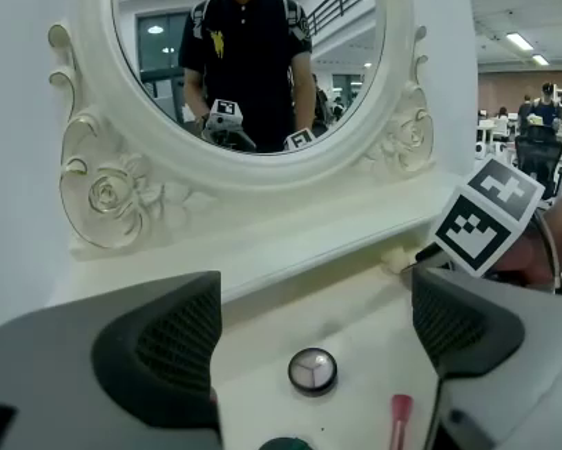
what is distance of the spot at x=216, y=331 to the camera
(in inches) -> 4.7 inches
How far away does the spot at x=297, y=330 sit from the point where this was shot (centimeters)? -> 26.9 centimeters
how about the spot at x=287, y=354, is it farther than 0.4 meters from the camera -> No
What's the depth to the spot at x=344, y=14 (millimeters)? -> 2535 millimeters
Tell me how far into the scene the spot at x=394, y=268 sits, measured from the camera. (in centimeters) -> 31.8 centimeters
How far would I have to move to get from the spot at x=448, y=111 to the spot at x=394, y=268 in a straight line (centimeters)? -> 45.3 centimeters
